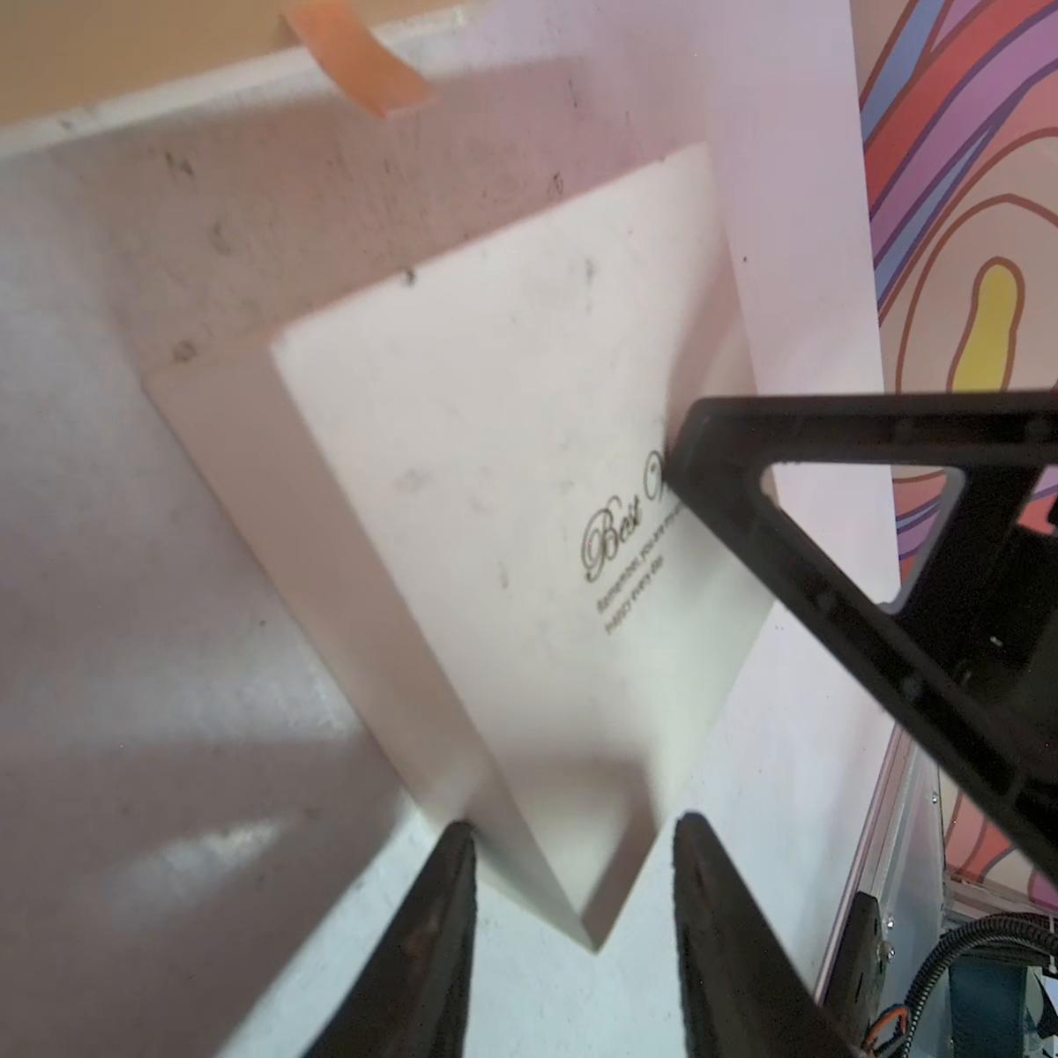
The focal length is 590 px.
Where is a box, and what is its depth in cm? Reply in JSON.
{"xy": [425, 450], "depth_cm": 6.4}
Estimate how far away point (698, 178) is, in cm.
10.5
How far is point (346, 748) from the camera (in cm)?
9.5
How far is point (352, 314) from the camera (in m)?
0.057
